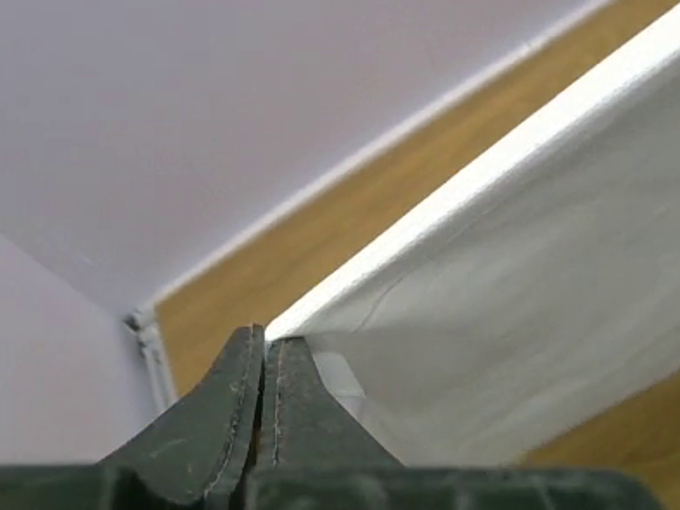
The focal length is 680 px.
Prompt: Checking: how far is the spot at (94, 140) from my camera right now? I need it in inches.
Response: 27.9 inches

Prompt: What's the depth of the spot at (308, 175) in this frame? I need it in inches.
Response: 33.4 inches

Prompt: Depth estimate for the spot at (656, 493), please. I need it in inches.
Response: 20.4 inches

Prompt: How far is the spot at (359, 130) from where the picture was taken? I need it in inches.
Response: 32.8 inches

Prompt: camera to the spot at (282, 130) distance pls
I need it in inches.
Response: 31.2 inches

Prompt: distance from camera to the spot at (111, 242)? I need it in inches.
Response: 31.5 inches

